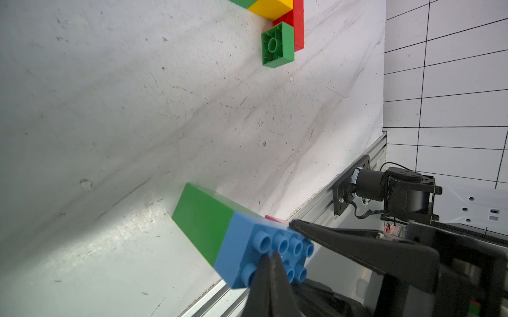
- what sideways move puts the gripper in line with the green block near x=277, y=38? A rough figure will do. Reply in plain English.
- The lateral offset of the green block near x=277, y=38 from the gripper fingertips is 16 mm to the right.
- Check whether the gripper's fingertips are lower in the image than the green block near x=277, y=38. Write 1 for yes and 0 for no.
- 1.
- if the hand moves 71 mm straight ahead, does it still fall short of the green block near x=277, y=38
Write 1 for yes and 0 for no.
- 1
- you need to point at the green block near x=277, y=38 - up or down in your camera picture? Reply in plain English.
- Going by the hand-eye camera, the hand must shift toward the green block near x=277, y=38 up.
